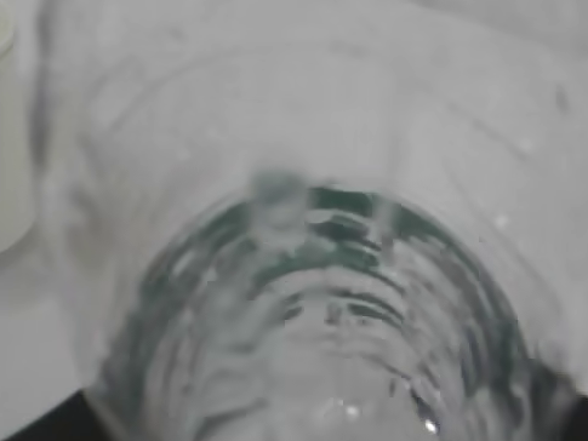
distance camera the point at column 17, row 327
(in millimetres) I'd estimate 274 millimetres.
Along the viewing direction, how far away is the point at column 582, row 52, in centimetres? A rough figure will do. Its depth is about 42 centimetres.
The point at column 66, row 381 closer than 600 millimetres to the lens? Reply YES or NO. YES
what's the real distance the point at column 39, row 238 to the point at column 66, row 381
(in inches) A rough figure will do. roughly 3 inches
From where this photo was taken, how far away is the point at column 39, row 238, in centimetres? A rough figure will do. Somewhere near 31 centimetres.
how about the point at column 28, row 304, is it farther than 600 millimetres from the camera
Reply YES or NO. NO
